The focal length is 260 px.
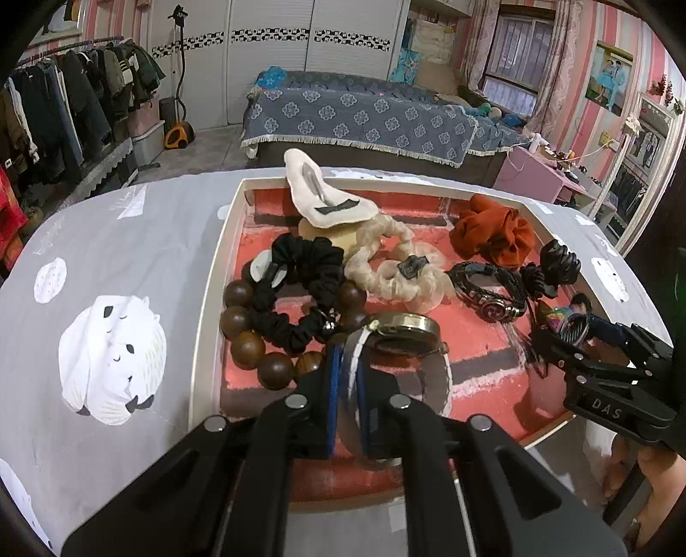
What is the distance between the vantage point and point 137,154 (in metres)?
1.697

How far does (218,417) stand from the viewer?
0.216 ft

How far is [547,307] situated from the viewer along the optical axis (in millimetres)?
188

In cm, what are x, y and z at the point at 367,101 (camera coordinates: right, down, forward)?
(12.1, -91.0, 111.1)

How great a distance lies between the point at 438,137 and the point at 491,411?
1.584 metres

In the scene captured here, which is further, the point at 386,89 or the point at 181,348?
the point at 386,89

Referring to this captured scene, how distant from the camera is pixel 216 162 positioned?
1940 millimetres

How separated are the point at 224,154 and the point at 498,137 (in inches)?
89.58

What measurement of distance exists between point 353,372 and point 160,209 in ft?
0.836

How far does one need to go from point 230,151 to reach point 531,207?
2473mm

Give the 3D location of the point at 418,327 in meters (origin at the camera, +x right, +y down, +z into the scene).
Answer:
(0.037, 0.023, 0.125)

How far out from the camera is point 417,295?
0.158 meters

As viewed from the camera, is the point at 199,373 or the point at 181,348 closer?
the point at 199,373

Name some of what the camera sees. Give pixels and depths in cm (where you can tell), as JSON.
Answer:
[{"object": "brass-cased watch", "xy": [407, 332], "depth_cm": 12.6}, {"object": "bed", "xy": [360, 116], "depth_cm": 116.8}, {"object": "white-rimmed tray", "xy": [215, 274], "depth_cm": 14.4}, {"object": "clothes rack", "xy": [64, 107]}, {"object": "pink desk", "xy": [540, 167], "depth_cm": 123.3}, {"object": "white padded hair clip", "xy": [322, 193], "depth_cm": 20.8}]

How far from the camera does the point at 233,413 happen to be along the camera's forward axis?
119mm

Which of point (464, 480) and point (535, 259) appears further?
point (535, 259)

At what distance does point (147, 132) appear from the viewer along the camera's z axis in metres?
1.702

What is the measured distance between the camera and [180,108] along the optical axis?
6.842 ft
